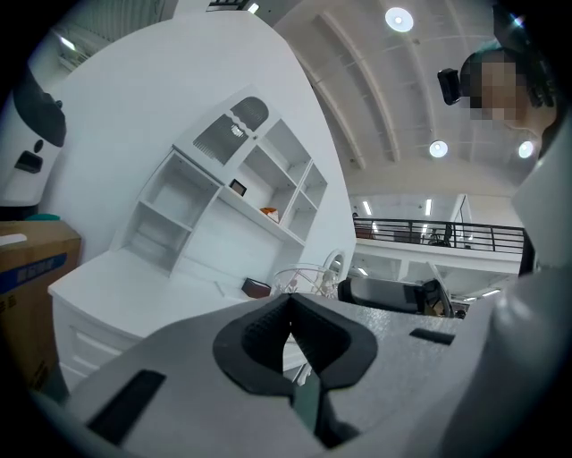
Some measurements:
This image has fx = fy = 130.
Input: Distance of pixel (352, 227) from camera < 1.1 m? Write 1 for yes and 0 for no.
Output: 0
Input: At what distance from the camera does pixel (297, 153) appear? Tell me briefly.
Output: Estimated at 1.03 m.
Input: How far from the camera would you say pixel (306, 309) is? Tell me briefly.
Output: 0.09 m from the camera.
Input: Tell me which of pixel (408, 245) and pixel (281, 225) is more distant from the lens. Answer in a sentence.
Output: That would be pixel (408, 245).
